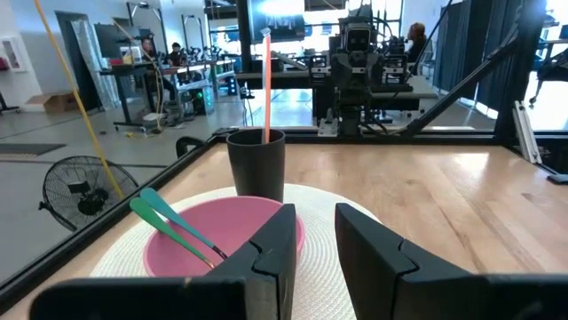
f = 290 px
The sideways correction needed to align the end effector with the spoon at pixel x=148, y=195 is 15.9 centimeters left.
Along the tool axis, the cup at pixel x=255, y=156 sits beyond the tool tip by 24.2 centimeters.
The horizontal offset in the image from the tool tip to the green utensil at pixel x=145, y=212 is 15.5 centimeters left.
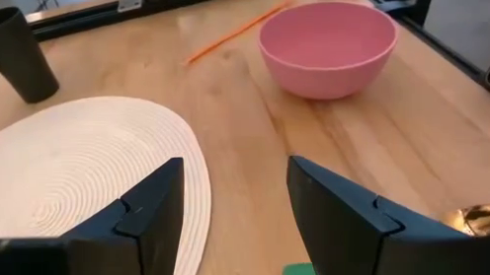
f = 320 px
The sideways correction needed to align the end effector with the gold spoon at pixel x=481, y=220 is 20.5 centimeters right.
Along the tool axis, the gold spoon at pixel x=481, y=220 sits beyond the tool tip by 10.7 centimeters.
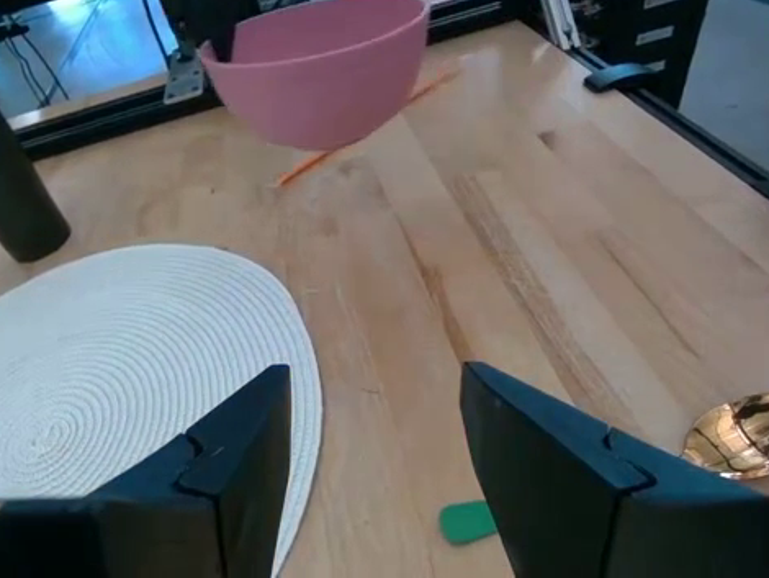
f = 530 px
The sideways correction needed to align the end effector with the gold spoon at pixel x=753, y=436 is 19.1 centimeters right.
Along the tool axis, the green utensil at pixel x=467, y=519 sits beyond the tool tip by 11.0 centimeters.
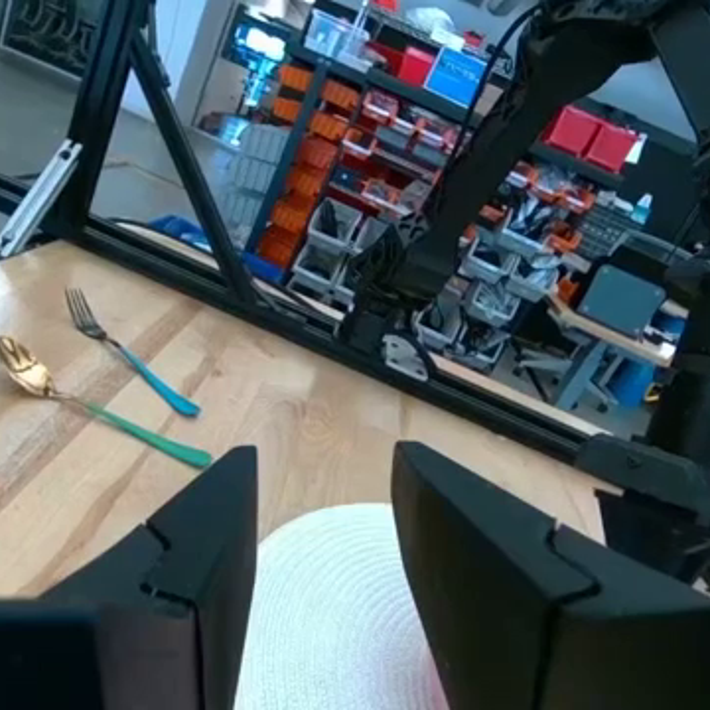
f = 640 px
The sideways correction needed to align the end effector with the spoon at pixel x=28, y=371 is 17.0 centimeters left.
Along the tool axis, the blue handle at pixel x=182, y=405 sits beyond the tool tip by 36.2 centimeters.
